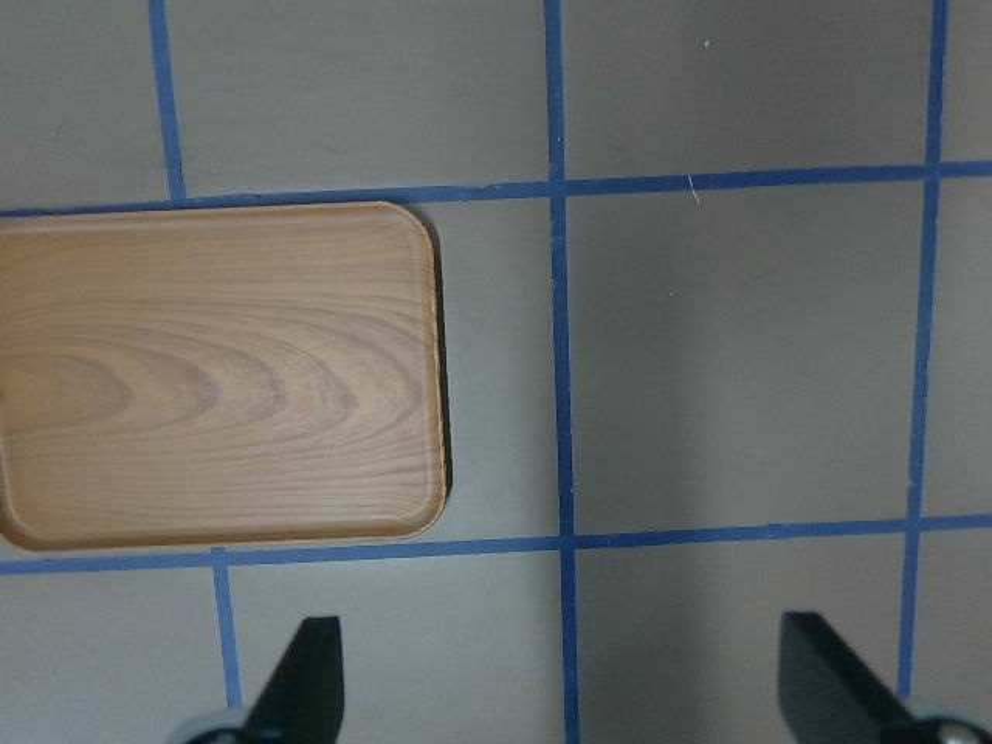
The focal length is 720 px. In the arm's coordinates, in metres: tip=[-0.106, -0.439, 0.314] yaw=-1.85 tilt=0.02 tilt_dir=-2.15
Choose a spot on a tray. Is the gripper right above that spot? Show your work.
Tray: pixel (222, 372)
Spot straight below the gripper: (514, 402)
Gap right in the picture ≈ -0.194 m
Gap up in the picture ≈ 0.024 m
Picture right, in the arm's axes = (cos(yaw), sin(yaw)) = (cos(-1.85), sin(-1.85)) = (-0.276, -0.961)
Picture up, in the arm's axes = (-sin(yaw), cos(yaw)) = (0.961, -0.276)
Move = gap right × picture right + gap up × picture up = -0.194 × (-0.276, -0.961) + 0.024 × (0.961, -0.276) = (0.077, 0.180) m
Target = tip + move = (-0.106, -0.439) + (0.077, 0.180) = (-0.029, -0.259) m
Length of the move = √(0.077² + 0.180²) = 0.196 m
Lined up (within 0.02 m)? 0.196 ≥ 0.02, so no
